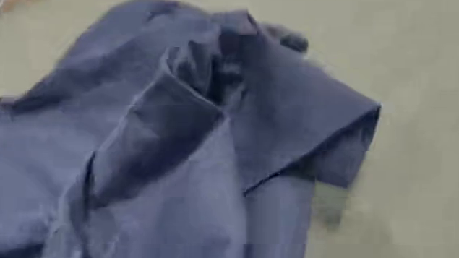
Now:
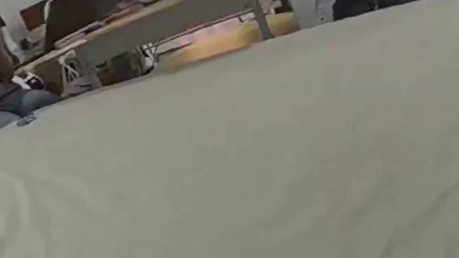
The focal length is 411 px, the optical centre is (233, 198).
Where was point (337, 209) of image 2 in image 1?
hidden
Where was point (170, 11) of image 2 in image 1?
out of view
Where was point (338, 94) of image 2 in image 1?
hidden
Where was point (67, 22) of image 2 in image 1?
out of view
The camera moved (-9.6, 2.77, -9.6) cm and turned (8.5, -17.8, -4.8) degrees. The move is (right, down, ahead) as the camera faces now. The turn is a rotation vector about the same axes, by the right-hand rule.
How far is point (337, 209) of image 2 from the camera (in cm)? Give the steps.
In image 1: hidden, so can't triangulate
Estimated depth ≈ 34.3 cm
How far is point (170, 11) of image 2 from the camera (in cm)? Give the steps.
In image 1: out of view, so can't triangulate
Estimated depth ≈ 117.1 cm
